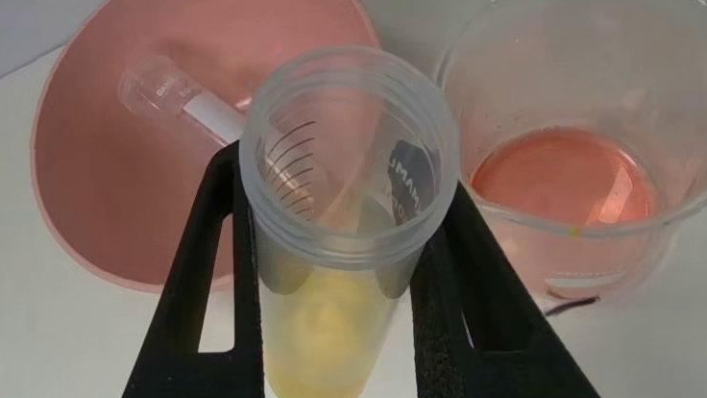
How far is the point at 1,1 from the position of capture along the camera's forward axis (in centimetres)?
31.7

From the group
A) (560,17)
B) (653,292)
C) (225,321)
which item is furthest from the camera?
(225,321)

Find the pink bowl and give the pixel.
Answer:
(120,158)

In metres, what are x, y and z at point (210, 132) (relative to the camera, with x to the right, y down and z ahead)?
(-0.062, -0.029, 0.264)

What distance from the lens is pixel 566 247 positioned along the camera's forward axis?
10.16 inches

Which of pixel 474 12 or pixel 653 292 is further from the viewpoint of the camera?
pixel 474 12

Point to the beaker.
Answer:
[591,131]

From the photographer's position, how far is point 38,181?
0.782 feet

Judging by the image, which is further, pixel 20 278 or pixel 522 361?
pixel 20 278

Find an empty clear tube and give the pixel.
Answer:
[182, 102]

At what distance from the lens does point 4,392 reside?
0.298 m

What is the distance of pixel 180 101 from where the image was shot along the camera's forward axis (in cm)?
27.4

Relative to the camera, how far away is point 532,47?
206 mm

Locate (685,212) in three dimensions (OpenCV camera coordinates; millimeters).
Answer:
(81, 3, 164)

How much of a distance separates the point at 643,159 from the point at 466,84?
0.106 metres

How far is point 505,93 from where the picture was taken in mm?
232

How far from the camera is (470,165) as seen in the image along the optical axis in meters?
0.271

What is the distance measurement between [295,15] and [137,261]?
12.7 centimetres

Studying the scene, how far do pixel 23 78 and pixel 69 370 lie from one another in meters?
0.184

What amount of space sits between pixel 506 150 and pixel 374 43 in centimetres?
8.8
